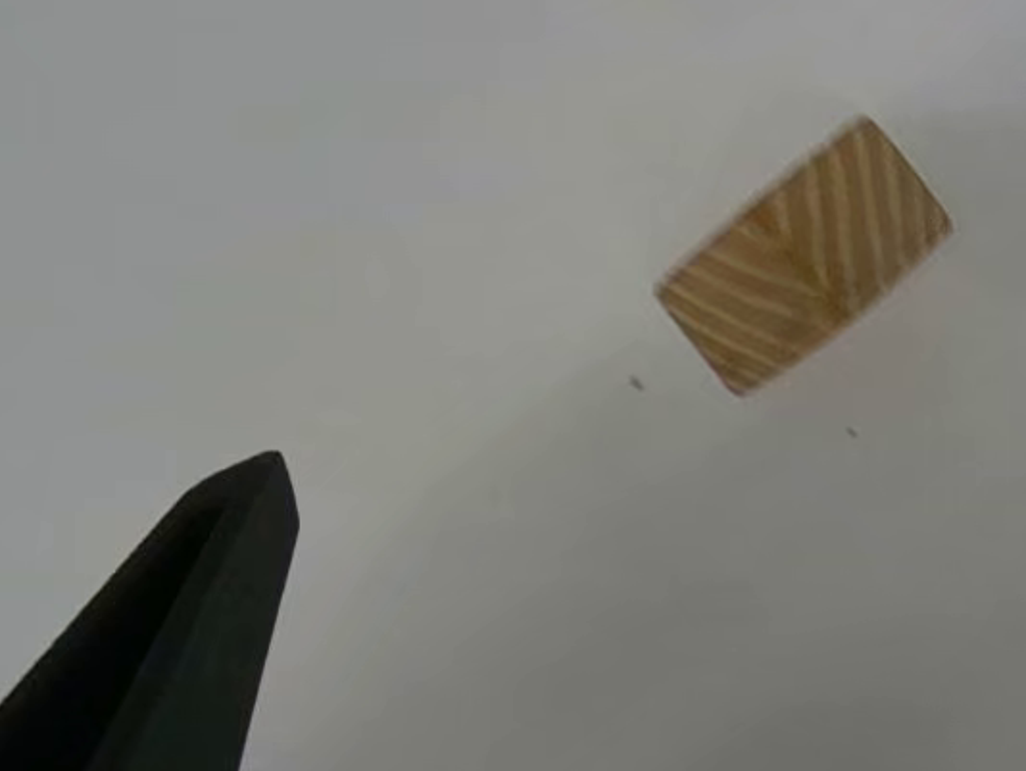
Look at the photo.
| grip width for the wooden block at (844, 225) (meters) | 0.024 |
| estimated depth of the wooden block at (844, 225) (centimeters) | 20.2 |
